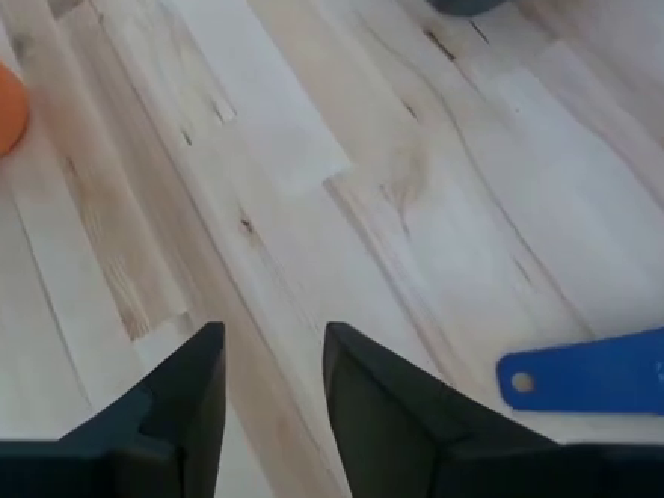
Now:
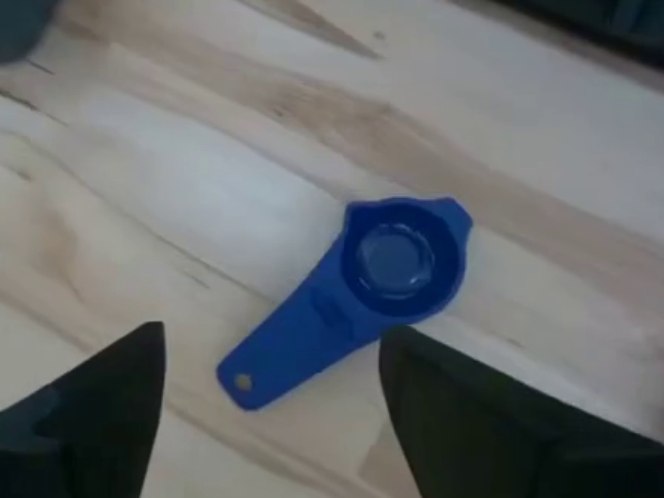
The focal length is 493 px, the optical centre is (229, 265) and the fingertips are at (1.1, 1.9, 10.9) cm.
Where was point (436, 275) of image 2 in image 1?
out of view
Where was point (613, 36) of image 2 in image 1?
out of view
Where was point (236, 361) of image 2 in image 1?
[524, 362]
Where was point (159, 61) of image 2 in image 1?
[599, 75]
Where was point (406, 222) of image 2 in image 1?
out of view
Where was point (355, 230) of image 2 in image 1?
out of view
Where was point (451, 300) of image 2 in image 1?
out of view
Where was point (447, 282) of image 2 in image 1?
out of view
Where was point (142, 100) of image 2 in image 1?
[560, 103]
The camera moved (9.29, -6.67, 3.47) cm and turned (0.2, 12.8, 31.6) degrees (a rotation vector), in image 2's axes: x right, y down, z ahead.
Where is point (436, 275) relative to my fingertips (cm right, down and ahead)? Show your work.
Same point in image 1: out of view, so can't triangulate
Depth ~ 20.6 cm
Right of the camera = (x - centre x) * depth / focal length = (436 - 229) * 20.6 / 493 = 8.6 cm
Down from the camera = (y - centre y) * depth / focal length = (275 - 265) * 20.6 / 493 = 0.4 cm
From the fingertips = (right, down, depth) - fingertips = (8.6, 0.4, 20.6) - (1.1, 1.9, 10.9) = (7.5, -1.5, 9.7) cm
Would the fingertips close on that exact spot? no
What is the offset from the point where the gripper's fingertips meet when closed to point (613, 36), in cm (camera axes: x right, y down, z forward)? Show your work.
Same point in image 1: out of view, so can't triangulate
Depth ~ 22.0 cm
Right of the camera ~ 17.4 cm
Down from the camera ~ -10.3 cm
From the fingertips = (right, down, depth) - fingertips = (17.4, -10.3, 22.0) - (1.1, 1.9, 10.9) = (16.3, -12.2, 11.1) cm
Would the fingertips close on that exact spot? no
